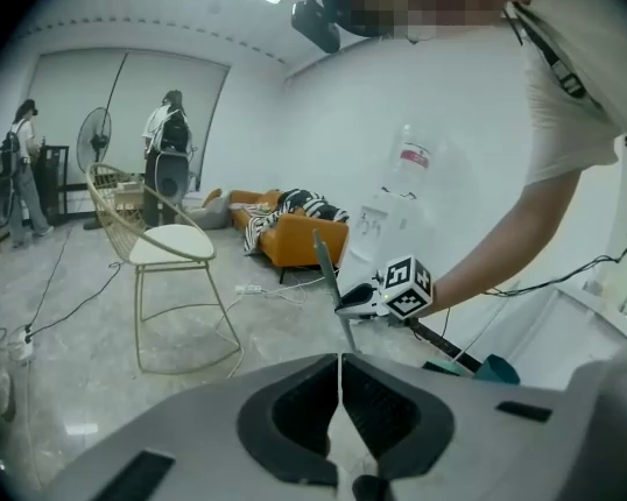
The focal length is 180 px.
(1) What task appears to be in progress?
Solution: Handling a thin, flat object with grippers.
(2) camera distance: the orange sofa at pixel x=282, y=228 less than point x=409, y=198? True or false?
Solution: False
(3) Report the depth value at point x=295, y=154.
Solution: That's 2.38 m.
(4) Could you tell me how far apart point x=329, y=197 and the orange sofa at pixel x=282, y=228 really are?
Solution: Estimated: 0.82 m.
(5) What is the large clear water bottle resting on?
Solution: A white water dispenser.
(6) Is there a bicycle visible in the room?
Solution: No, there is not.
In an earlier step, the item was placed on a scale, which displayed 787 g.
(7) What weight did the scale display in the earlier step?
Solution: 787 g.
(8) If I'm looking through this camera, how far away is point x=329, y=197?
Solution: Somewhere near 1.87 m.
